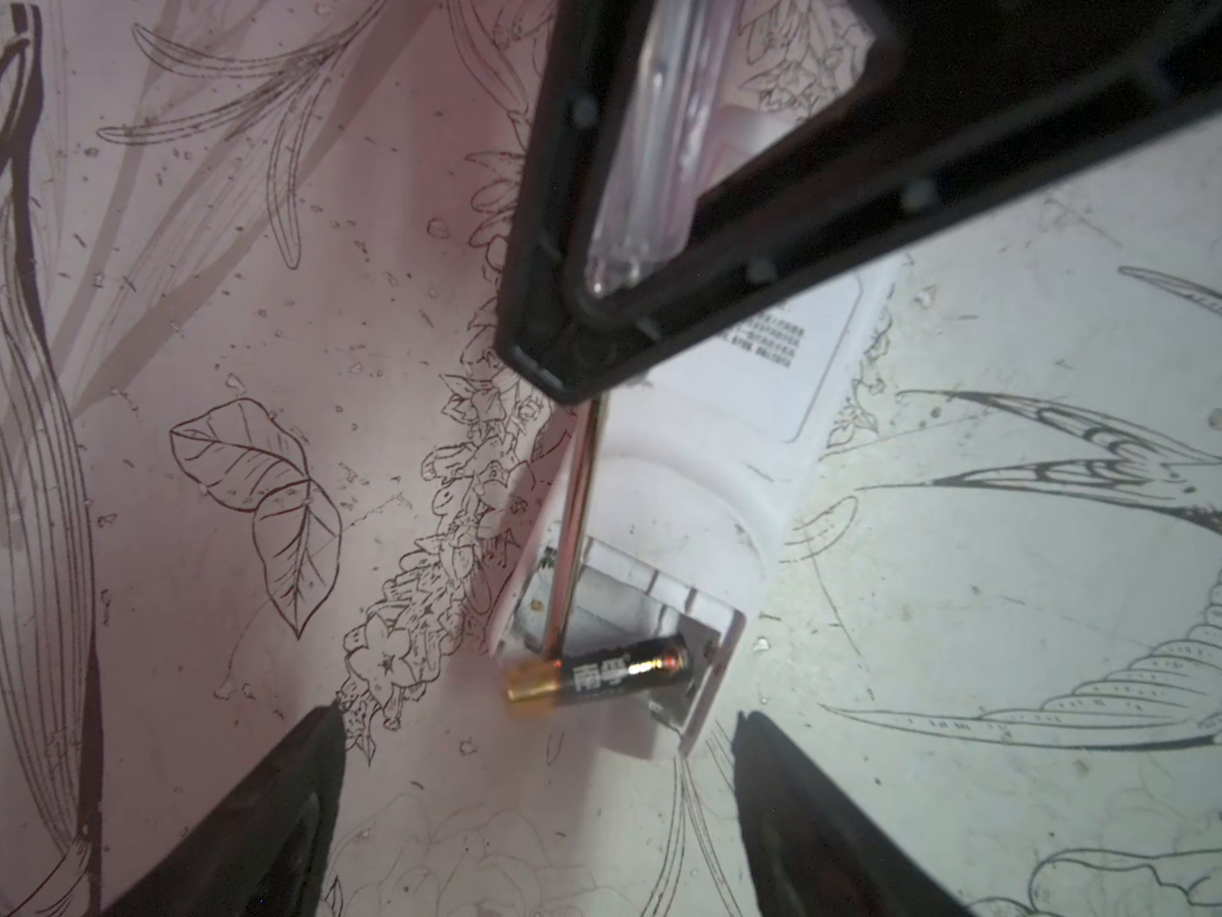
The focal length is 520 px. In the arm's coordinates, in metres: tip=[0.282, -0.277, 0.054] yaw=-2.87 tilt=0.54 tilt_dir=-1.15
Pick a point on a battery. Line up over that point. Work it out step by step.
Battery: at (600, 675)
Where the gripper would land: (541, 687)
Error right in the image: about 0.014 m
Error up in the image: about 0.004 m
Image right, in the arm's axes = (cos(yaw), sin(yaw)) = (cos(-2.87), sin(-2.87)) = (-0.963, -0.268)
Image up, in the arm's axes = (-sin(yaw), cos(yaw)) = (0.268, -0.963)
Move = error right * image right + error up * image up = 0.014 * (-0.963, -0.268) + 0.004 * (0.268, -0.963) = (-0.012, -0.008) m
Goal = tip + move = (0.282, -0.277) + (-0.012, -0.008) = (0.270, -0.285) m
Distance to move = sqrt((-0.012)^2 + (-0.008)^2) = 0.014 m
Lined up already (within 0.02 m)? 0.014 < 0.02, so yes
